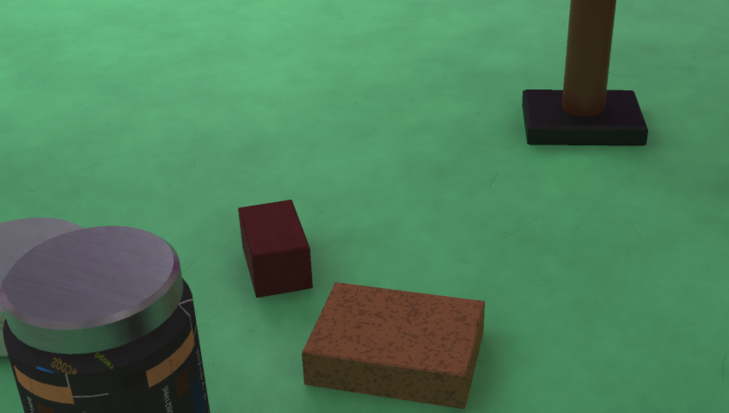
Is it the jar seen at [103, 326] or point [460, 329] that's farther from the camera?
Point [460, 329]
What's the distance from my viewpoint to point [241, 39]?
Roughly 0.848 m
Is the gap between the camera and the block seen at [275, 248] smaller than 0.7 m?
Yes
